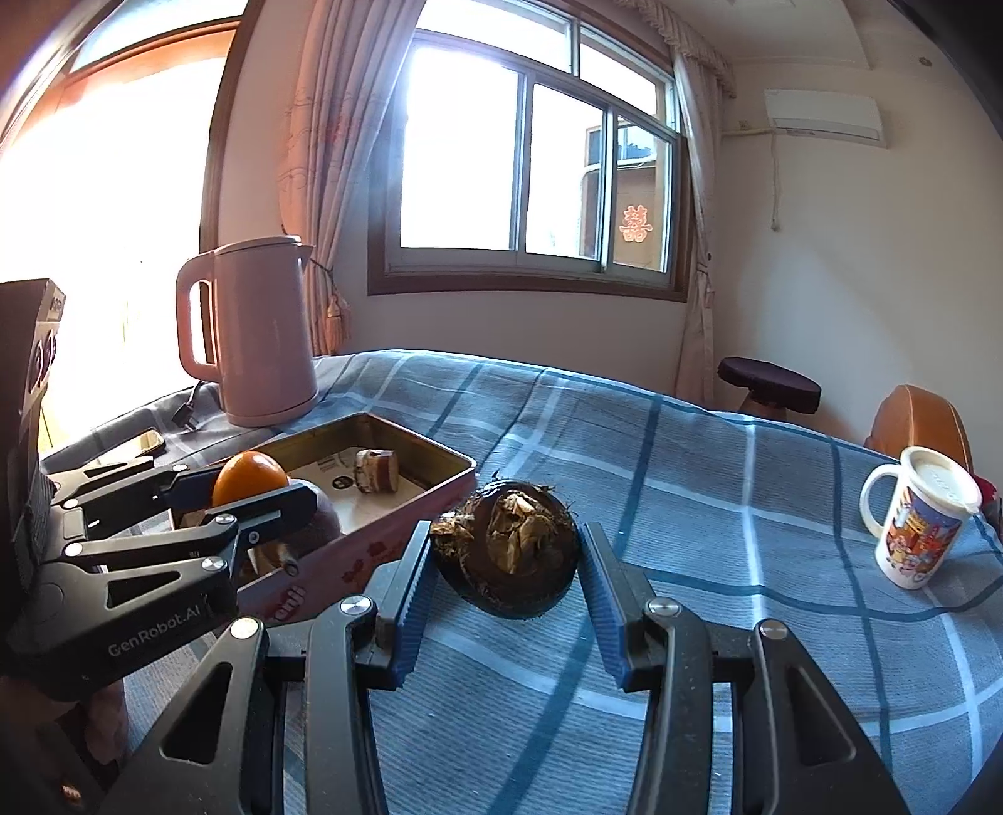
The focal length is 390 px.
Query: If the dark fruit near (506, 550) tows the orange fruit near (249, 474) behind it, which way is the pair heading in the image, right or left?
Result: right
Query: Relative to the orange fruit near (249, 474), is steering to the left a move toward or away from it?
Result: toward
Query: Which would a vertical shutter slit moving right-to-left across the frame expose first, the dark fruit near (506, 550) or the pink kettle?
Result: the dark fruit
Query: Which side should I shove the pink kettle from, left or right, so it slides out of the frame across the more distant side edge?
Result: left
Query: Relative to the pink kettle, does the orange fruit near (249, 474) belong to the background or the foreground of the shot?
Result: the foreground
